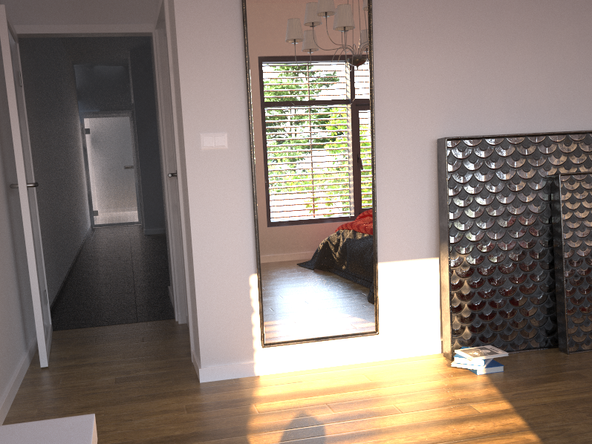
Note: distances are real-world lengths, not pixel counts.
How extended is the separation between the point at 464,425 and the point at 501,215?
138cm

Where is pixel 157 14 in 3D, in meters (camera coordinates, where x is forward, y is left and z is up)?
(4.28, 0.88, 1.31)

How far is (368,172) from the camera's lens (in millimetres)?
3629

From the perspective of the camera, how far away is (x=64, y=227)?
7232 millimetres

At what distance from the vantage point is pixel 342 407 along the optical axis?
3.07m

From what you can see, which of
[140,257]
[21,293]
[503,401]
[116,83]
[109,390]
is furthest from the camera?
[116,83]

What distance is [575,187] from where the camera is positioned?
3782mm

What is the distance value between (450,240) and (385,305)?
1.69 ft

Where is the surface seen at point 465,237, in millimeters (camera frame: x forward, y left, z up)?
(3703, -942, -88)

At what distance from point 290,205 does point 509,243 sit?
1.28 m

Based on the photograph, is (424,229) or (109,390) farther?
(424,229)

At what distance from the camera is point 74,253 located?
8142mm

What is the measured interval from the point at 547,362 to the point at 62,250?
4.96 metres

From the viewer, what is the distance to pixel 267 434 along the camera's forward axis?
279cm

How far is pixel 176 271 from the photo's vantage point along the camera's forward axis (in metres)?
4.76

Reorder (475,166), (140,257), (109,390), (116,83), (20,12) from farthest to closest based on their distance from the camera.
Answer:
(116,83), (140,257), (20,12), (475,166), (109,390)

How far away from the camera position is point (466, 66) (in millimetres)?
3732

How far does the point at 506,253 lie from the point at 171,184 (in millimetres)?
2323

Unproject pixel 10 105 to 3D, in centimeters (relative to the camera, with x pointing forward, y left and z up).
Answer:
(370, 159, 65)

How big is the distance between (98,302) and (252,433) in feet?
10.6

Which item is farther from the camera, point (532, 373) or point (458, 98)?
point (458, 98)

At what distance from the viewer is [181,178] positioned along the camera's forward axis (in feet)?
12.2

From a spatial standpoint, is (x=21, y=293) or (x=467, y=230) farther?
(x=21, y=293)
